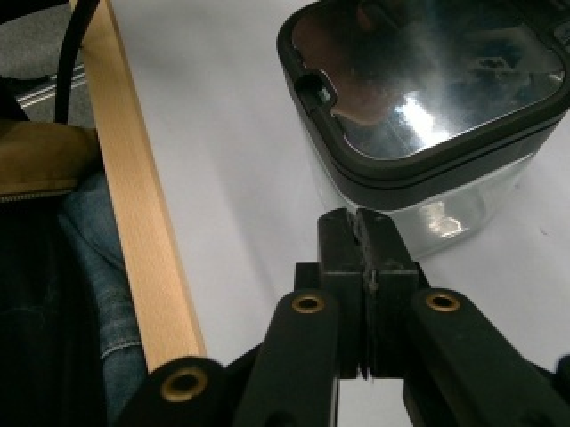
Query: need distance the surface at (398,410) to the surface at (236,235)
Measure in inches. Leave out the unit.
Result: 4.2
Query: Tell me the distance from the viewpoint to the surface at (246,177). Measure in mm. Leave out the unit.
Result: 207
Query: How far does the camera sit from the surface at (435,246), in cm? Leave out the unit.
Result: 16.7
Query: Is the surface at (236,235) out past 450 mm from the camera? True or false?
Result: False
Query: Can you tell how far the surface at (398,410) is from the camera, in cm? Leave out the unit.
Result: 14.9
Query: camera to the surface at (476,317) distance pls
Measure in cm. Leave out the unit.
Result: 6.1
